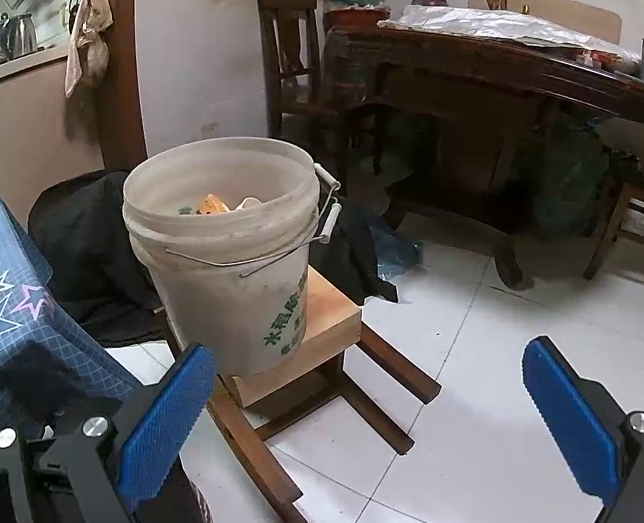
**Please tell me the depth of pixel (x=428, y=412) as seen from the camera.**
Around 754 mm.

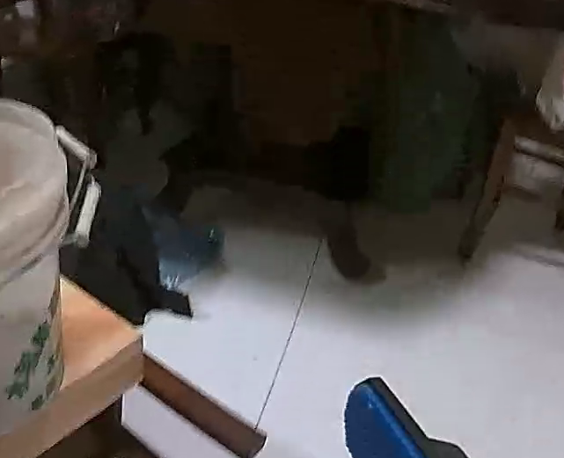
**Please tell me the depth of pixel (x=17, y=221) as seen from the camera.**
Around 325 mm.

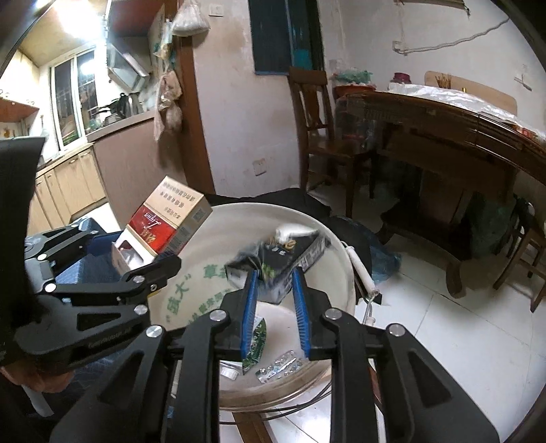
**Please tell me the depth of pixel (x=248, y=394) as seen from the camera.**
Around 94 mm.

